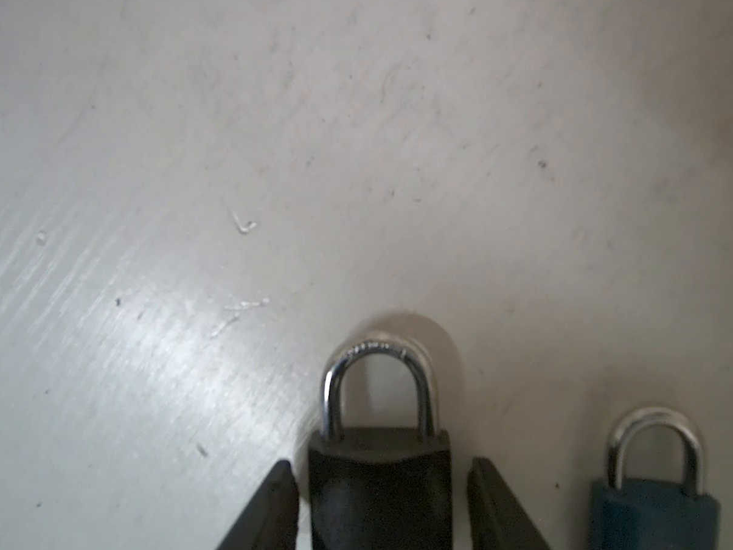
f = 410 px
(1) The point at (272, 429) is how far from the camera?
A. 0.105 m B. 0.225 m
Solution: A
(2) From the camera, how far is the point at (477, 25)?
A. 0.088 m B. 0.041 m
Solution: A
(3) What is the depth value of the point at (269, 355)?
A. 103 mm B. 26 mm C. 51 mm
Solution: A
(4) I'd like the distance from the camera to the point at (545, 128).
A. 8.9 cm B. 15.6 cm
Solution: A
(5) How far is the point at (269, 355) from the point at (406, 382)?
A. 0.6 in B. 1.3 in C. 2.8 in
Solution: B
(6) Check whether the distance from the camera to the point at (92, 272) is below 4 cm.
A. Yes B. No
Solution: B
